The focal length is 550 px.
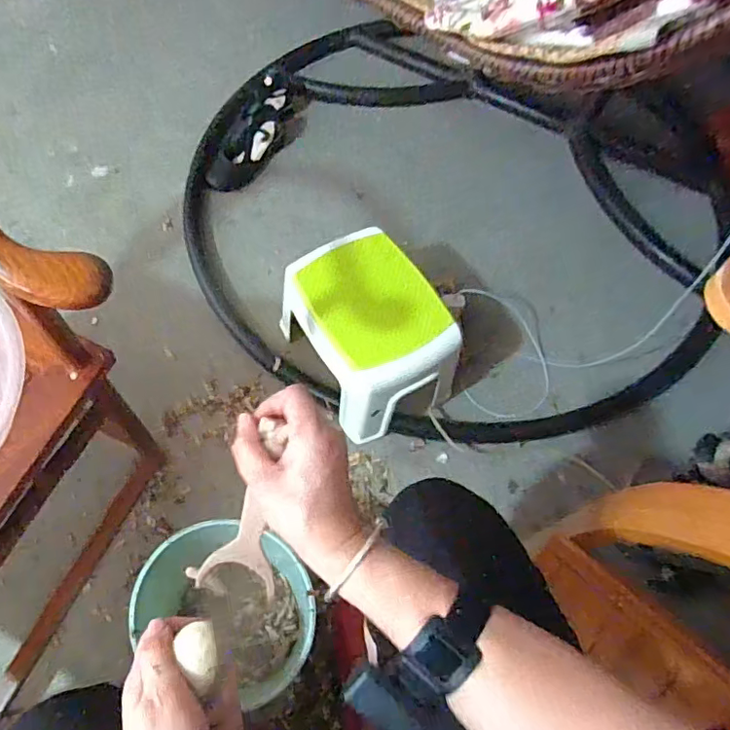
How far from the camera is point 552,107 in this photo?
1463 mm

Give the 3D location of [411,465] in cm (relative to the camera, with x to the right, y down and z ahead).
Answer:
(7.5, 19.3, 103.8)

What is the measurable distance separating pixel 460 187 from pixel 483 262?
179mm

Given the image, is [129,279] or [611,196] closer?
[129,279]

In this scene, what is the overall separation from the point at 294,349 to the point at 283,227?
0.33 m

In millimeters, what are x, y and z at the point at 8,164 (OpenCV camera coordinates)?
(-837, -462, 1222)

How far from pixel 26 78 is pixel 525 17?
134.0 cm

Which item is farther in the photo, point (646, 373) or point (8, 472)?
point (646, 373)

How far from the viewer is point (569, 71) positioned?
0.69 metres

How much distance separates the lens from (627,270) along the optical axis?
52.58 inches

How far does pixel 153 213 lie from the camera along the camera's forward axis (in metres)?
1.23

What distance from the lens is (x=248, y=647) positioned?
0.77 meters

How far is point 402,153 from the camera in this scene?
1386 millimetres

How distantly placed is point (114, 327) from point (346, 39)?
1037mm

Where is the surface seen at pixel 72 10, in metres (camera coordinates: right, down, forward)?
(-0.834, -0.986, 1.545)

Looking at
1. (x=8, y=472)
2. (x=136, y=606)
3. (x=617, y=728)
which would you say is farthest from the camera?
(x=136, y=606)

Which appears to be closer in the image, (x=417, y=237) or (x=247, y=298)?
(x=247, y=298)

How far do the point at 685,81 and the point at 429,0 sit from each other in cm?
85.1

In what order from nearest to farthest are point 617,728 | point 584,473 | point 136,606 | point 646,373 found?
1. point 617,728
2. point 136,606
3. point 584,473
4. point 646,373

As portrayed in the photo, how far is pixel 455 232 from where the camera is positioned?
1338 millimetres

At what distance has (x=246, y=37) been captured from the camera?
1590mm

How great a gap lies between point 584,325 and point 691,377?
0.23 meters

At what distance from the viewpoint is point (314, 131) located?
137.8 cm
